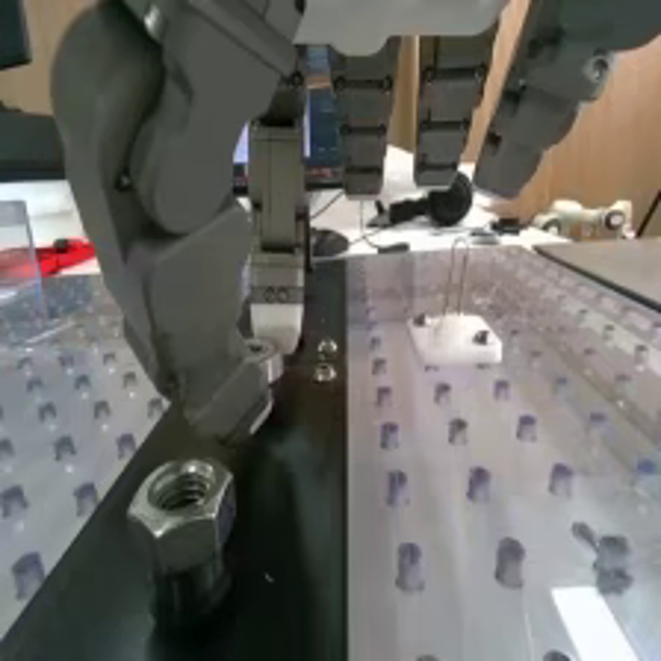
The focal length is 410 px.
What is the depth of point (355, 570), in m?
0.10
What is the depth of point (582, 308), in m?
0.24
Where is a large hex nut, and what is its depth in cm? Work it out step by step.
Pixel: (181, 514)
Edge pixels: (165, 468), (210, 558)
Size in pixels = sqrt((210 - 165)^2 + (558 - 468)^2) = 101 px
Actual size: about 2.0 cm
Distance = focal length * actual size / size in pixels = 410 * 2.0 / 101 = 8.1 cm
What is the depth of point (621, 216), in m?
2.25
